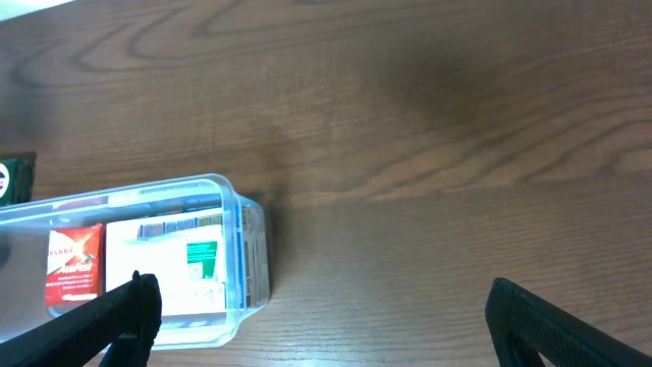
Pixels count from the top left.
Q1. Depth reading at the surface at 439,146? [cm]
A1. 32.8 cm

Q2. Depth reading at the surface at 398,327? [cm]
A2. 30.5 cm

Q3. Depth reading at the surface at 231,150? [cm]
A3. 38.0 cm

